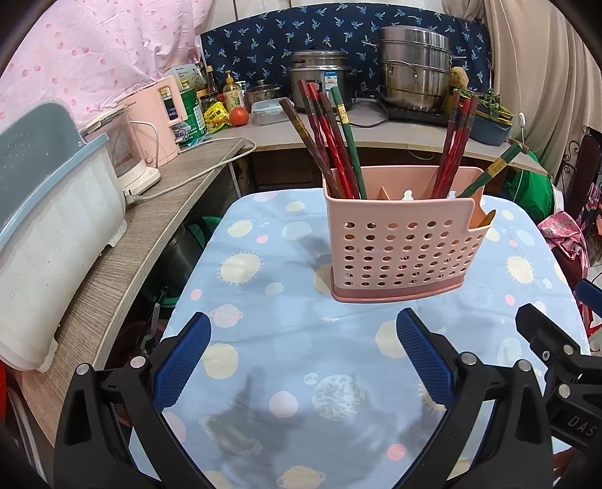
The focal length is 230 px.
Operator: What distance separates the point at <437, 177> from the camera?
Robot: Around 207 mm.
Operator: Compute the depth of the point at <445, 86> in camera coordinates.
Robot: Around 561 mm.
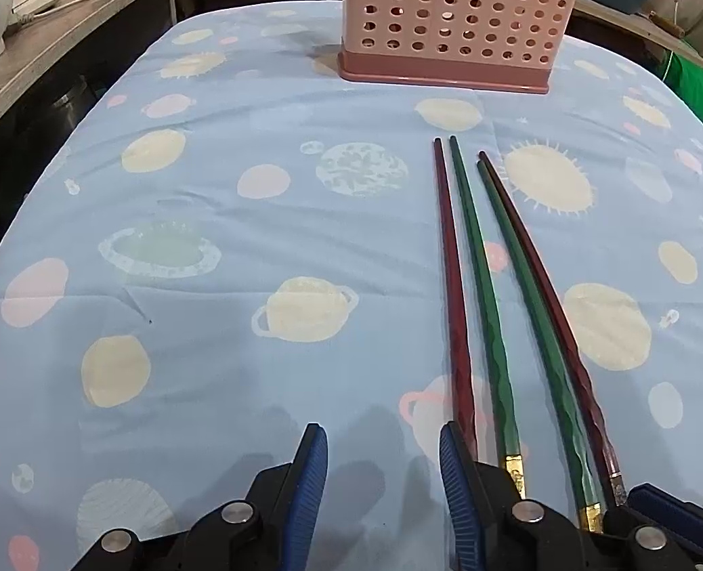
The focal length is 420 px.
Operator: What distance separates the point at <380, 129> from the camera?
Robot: Around 260 mm.
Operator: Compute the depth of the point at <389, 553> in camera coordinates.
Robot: Around 122 mm.
